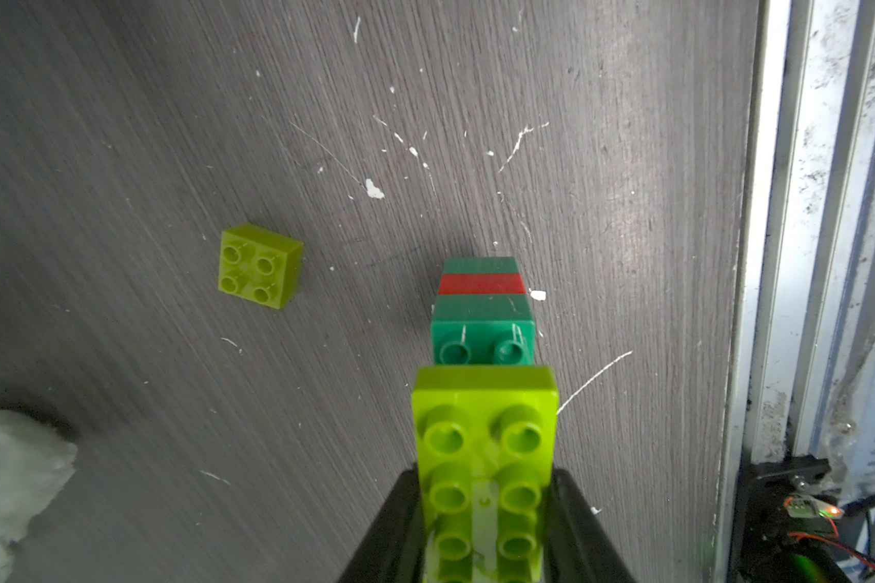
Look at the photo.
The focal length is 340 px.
**Question:** At what distance from the camera does the long lime brick at pixel 485,427 appear?
**Answer:** About 0.073 meters.

**Question:** In the image from the wrist camera, what shift lines the gripper up on the long lime brick at pixel 485,427?
**Answer:** Right 0.002 meters, up 0.032 meters.

